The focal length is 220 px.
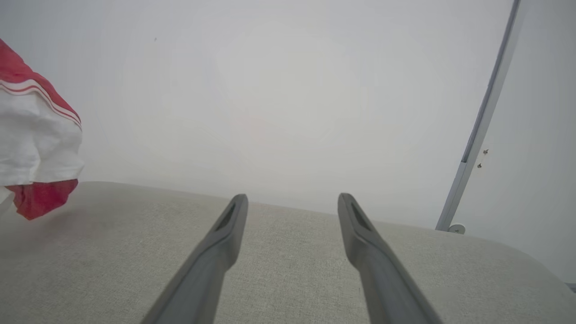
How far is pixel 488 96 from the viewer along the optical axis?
47.8 cm

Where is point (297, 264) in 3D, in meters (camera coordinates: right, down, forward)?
(0.015, 0.147, 0.321)

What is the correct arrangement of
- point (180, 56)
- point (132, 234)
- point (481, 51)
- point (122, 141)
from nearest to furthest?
1. point (132, 234)
2. point (481, 51)
3. point (180, 56)
4. point (122, 141)

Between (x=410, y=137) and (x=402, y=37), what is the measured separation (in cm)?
21.8

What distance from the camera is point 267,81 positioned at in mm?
534

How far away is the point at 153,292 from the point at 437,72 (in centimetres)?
62.9

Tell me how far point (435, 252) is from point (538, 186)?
462 millimetres

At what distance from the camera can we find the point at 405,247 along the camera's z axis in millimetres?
373

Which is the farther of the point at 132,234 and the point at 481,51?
the point at 481,51

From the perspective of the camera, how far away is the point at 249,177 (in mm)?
634

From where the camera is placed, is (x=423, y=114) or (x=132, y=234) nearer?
(x=132, y=234)

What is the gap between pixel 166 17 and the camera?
519 mm

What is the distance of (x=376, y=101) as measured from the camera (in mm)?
510

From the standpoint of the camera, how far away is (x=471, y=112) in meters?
0.48

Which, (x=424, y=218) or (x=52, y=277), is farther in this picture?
(x=424, y=218)

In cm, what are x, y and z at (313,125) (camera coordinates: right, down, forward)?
(6.6, -8.9, 55.2)

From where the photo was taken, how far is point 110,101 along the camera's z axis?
62.1 cm

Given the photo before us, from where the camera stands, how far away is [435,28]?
1.455ft

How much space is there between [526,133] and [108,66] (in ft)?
3.52

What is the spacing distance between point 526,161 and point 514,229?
20.8 centimetres

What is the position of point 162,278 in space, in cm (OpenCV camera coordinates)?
(-16.2, 15.2, 28.8)

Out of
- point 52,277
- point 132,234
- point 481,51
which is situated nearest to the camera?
point 52,277

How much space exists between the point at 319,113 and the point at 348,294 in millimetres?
383
